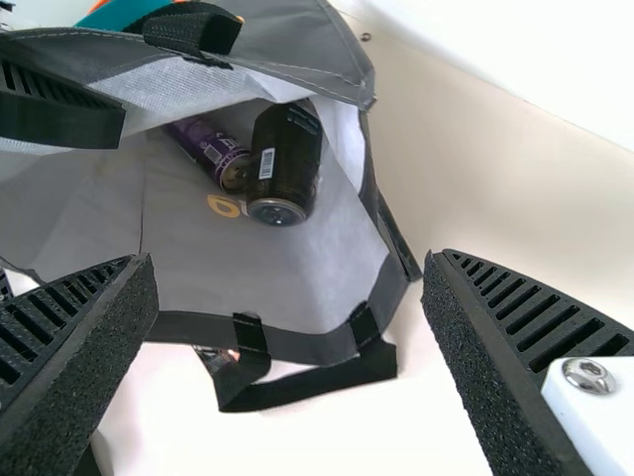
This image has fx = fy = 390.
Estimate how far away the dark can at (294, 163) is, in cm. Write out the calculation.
Real size ≈ 6.7 cm
Edge pixels: (252, 159), (318, 166)
Size in the image = √((318 - 252)² + (166 - 159)²) = 66 px
Distance from the camera = focal length × real size / size in the image = 390 × 6.7 / 66 = 39.6 cm
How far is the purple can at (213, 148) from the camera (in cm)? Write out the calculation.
Real size ≈ 4.7 cm
Edge pixels: (199, 164), (227, 135)
Size in the image = √((227 - 199)² + (164 - 135)²) = 40 px
Distance from the camera = focal length × real size / size in the image = 390 × 4.7 / 40 = 45.8 cm
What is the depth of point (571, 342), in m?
0.073
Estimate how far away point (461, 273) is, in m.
0.099
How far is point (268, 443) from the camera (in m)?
0.345
